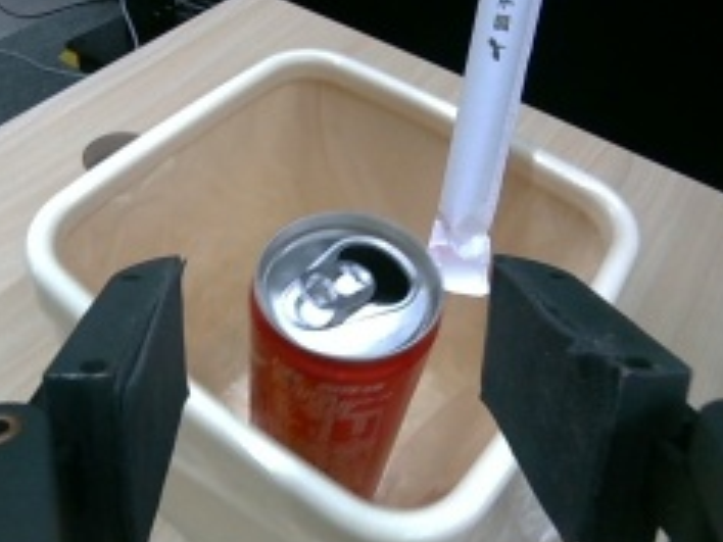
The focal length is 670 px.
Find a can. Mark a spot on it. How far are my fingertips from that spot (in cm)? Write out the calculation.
Where the fingertips would meet: at (344, 307), depth ≈ 11.4 cm
Can: at (347, 295), depth ≈ 18.9 cm
Forward = object depth − fingertip depth = 18.9 − 11.4 = 7.5 cm
Right of the fingertips ≈ 0.7 cm
Down from the fingertips ≈ 0.1 cm
Distance = √(forward² + right² + down²) = √(7.5² + 0.7² + 0.1²) = 7.5 cm
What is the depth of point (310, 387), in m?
0.185
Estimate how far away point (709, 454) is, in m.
0.062
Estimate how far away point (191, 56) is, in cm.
53.9
